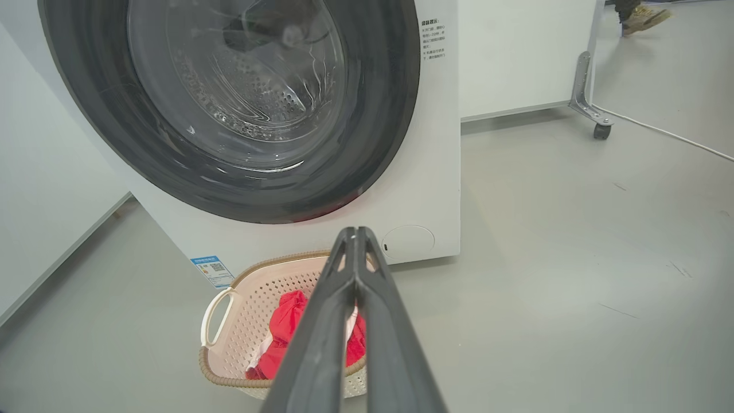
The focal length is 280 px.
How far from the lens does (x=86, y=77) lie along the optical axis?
379mm

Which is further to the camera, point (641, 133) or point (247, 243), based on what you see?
point (641, 133)

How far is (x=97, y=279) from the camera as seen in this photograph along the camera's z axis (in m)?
0.95

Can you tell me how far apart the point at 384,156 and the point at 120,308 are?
905 millimetres

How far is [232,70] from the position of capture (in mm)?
425

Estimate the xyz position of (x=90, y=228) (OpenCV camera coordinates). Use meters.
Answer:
(-1.093, 0.003, 1.092)

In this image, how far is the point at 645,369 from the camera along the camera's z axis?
1.313 ft

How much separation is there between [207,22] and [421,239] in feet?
1.63

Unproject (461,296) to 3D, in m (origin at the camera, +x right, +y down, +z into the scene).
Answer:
(0.193, 0.141, 0.575)

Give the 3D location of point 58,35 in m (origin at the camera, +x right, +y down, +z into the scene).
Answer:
(-0.399, -0.248, 0.340)

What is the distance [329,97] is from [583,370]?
22.39 inches

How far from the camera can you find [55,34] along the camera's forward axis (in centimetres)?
33.9

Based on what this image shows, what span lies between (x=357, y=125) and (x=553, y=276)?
0.48 metres

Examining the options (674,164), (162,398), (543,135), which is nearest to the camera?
(162,398)

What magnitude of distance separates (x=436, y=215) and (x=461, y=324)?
0.694 ft

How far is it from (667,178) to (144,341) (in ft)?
4.58

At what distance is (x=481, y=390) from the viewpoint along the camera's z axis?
43.6 cm

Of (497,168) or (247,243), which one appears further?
(497,168)

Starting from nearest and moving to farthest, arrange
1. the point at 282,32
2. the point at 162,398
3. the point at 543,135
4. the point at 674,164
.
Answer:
the point at 282,32
the point at 162,398
the point at 674,164
the point at 543,135

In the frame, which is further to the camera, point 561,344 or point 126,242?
point 126,242

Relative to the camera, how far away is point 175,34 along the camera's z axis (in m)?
0.38

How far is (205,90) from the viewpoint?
1.442ft

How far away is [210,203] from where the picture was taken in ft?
1.63
